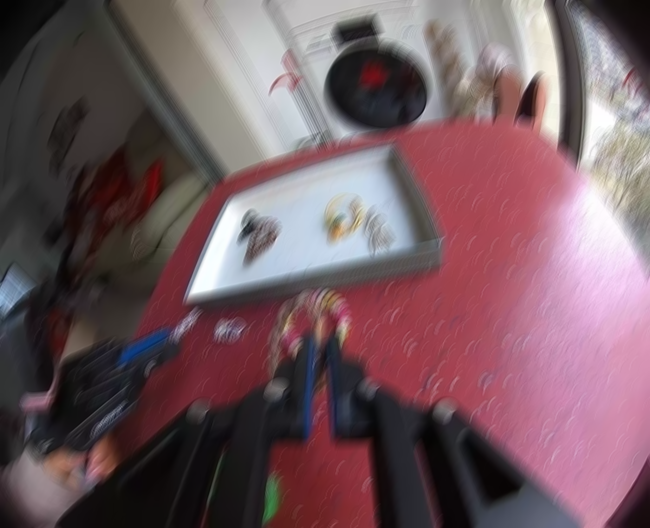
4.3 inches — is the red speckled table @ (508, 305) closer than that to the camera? No
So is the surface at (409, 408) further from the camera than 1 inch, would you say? Yes
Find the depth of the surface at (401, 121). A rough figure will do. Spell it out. Forty inches
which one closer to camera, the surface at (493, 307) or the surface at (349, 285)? The surface at (493, 307)
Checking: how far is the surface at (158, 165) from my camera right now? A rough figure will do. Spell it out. Forty-seven inches
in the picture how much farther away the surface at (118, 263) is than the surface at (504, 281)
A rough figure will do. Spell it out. Thirty-eight inches
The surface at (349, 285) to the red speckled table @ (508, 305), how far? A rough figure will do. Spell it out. Six inches
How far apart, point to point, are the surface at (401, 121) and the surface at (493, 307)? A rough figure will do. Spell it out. Forty-seven inches
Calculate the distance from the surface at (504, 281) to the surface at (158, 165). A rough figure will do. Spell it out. Sixty-six inches
